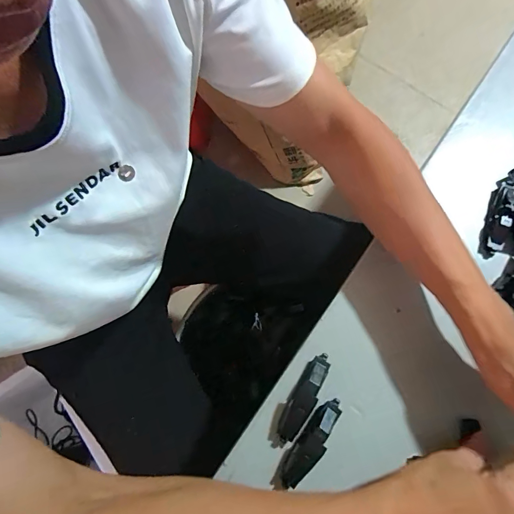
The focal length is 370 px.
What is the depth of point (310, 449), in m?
0.31
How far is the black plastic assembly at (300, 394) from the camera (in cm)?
32.6
